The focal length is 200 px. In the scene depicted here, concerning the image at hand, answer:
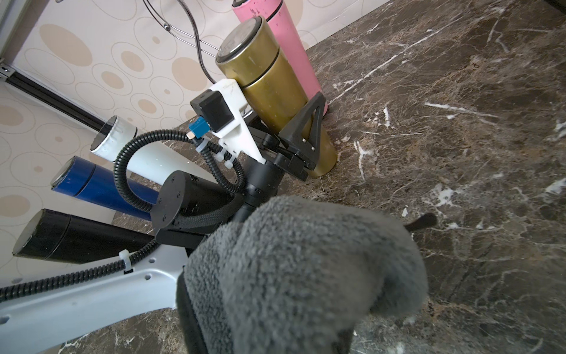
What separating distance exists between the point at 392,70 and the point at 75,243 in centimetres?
58.2

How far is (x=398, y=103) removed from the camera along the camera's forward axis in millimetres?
325

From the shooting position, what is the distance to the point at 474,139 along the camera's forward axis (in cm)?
25.0

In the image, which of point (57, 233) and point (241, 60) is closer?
point (241, 60)

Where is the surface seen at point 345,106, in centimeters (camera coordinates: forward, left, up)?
(37.8, -12.2, 12.4)

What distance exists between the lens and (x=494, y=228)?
205 millimetres

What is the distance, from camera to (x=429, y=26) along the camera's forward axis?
36.1cm

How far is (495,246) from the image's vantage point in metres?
0.200

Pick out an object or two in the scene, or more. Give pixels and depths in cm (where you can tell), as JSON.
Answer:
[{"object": "gold thermos", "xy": [269, 76], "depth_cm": 20.7}, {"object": "pink thermos", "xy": [291, 33], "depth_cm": 27.8}, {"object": "grey cloth", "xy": [299, 270]}, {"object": "marble table", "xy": [460, 153], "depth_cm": 25.1}]

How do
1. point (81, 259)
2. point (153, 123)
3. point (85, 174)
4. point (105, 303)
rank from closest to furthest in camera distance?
point (105, 303), point (81, 259), point (85, 174), point (153, 123)

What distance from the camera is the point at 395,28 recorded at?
400 millimetres

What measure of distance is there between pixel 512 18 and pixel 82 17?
88.0 centimetres

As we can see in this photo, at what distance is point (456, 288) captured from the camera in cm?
20.1

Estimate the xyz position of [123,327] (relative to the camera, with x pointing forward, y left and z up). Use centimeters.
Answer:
(42.6, 34.3, -30.4)

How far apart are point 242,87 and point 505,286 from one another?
0.317 metres

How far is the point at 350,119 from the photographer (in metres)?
0.357

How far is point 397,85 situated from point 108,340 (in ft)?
2.482

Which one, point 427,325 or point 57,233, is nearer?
point 427,325
